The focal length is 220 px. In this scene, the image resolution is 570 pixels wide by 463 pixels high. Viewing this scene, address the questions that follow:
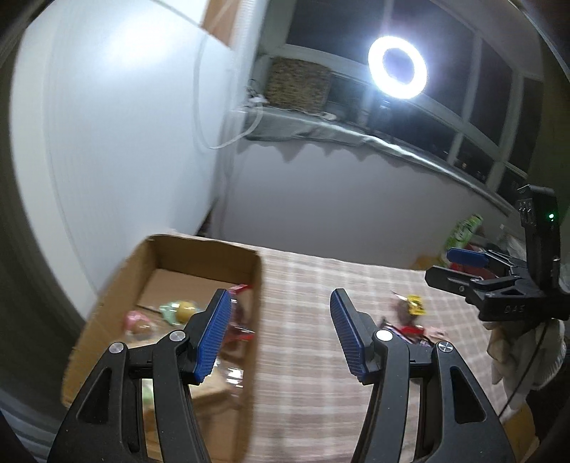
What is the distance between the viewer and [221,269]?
293mm

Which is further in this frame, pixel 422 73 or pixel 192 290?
pixel 422 73

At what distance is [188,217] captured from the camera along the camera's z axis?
507 millimetres

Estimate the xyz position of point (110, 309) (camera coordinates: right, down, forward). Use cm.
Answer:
(-18.6, 8.0, 17.7)

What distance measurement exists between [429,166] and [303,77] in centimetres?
89.2

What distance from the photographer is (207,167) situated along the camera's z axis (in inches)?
22.66

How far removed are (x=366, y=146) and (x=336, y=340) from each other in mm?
638

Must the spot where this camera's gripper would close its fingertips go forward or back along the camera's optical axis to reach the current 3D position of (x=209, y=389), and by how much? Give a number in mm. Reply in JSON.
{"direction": "forward", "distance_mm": 21}

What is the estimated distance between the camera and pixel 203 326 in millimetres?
84

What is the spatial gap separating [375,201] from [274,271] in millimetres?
597

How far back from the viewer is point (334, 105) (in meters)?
1.094

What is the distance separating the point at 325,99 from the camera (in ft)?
3.650

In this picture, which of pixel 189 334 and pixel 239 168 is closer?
pixel 189 334

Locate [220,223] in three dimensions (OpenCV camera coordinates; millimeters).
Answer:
(-239, -52, 848)

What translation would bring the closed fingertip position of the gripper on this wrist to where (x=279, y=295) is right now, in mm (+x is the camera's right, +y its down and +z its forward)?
(-1, 51, 177)

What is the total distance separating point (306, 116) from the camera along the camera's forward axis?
752 mm

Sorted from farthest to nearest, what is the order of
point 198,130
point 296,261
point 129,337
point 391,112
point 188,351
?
point 391,112
point 198,130
point 296,261
point 129,337
point 188,351

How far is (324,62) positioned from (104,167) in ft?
4.519

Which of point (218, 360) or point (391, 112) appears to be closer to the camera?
point (218, 360)

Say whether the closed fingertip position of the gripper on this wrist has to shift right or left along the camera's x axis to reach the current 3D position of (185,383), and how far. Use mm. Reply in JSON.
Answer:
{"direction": "left", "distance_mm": 32}

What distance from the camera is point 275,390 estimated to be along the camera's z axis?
0.192 metres

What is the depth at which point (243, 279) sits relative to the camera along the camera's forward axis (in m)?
0.299

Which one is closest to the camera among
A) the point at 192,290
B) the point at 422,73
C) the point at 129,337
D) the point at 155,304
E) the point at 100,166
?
the point at 100,166

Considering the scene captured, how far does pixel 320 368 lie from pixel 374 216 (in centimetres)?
70.7

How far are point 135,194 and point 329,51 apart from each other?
4.588 feet

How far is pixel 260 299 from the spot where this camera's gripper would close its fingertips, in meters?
0.101

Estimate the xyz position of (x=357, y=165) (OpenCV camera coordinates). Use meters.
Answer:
(0.267, -0.246, 0.702)
